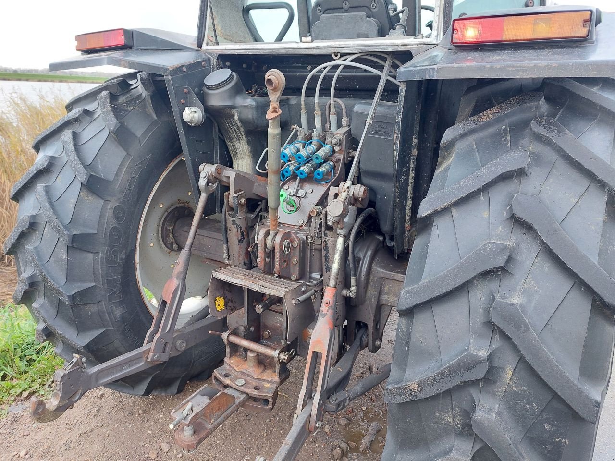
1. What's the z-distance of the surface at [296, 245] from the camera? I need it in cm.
215
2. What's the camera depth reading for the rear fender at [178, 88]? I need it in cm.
217
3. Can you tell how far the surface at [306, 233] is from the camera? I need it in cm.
216
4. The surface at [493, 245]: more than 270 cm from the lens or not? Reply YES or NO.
NO.
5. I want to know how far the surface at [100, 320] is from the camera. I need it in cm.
222
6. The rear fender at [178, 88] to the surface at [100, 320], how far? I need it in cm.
87
